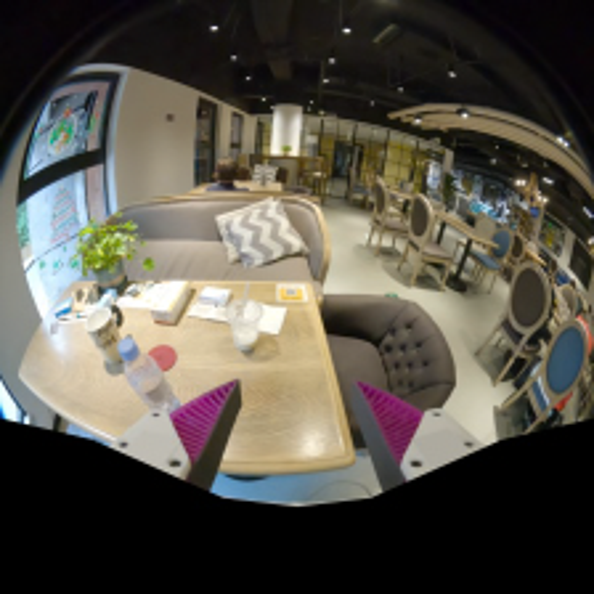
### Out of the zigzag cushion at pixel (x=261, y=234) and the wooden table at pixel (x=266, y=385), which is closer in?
wooden table

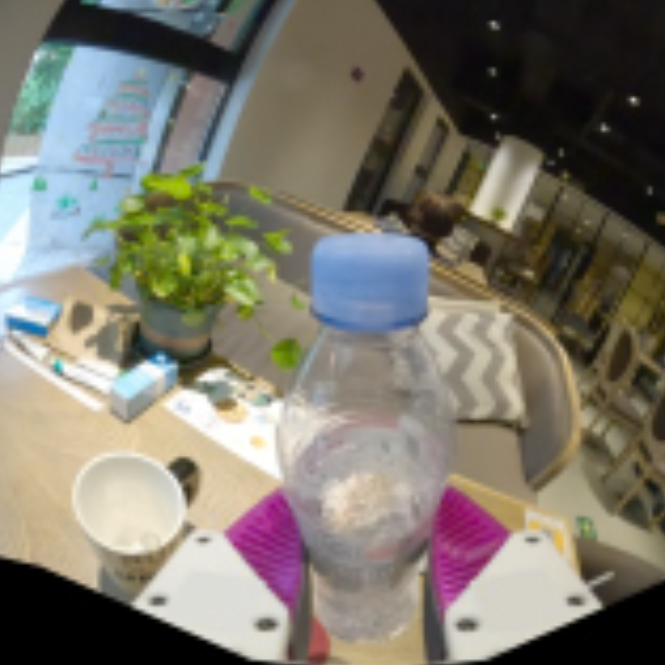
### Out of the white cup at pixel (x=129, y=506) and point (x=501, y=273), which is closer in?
white cup at pixel (x=129, y=506)

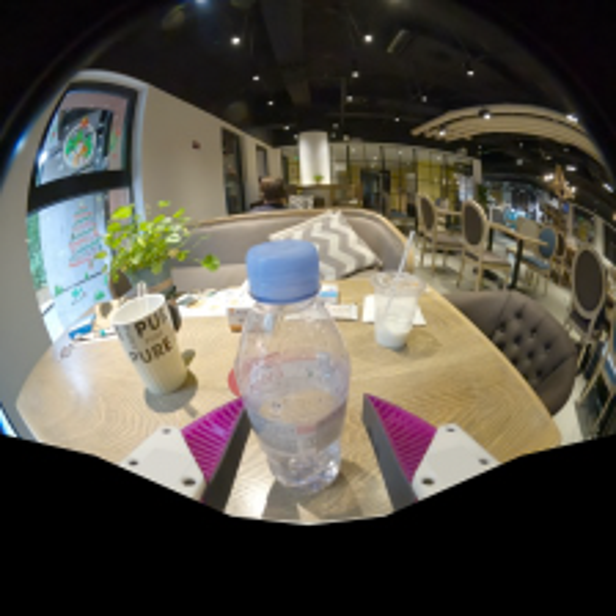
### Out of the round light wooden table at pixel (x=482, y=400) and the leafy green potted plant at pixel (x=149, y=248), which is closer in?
round light wooden table

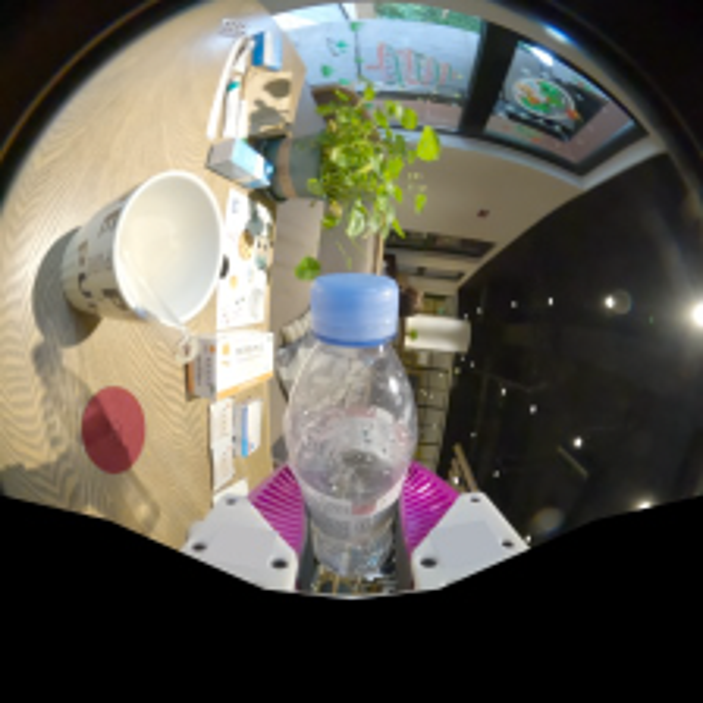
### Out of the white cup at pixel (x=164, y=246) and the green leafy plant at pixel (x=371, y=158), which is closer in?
white cup

